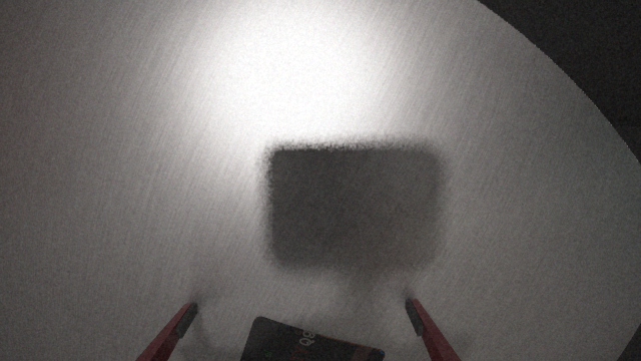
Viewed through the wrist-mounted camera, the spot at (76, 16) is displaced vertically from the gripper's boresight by 0.118 m up.
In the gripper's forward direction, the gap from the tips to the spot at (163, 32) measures 0.005 m.
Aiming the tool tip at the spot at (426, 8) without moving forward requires 0.044 m right and 0.106 m up.
